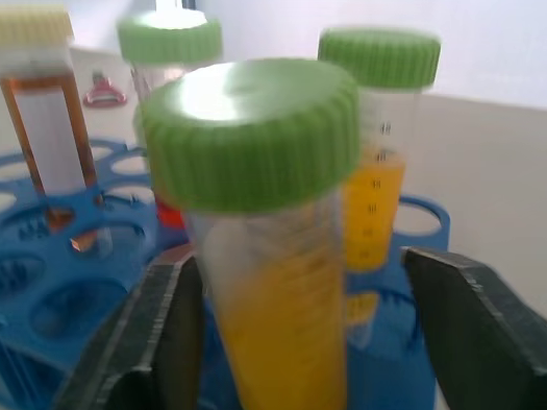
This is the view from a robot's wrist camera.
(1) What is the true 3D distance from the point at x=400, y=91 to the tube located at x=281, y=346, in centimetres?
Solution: about 7.6 centimetres
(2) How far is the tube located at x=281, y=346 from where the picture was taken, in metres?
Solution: about 0.082 metres
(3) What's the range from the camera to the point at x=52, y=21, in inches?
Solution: about 6.5 inches
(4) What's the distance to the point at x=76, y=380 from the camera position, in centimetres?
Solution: about 5.8 centimetres
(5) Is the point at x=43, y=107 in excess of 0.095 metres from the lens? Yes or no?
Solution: yes
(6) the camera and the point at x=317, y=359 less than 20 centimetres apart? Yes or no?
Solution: yes
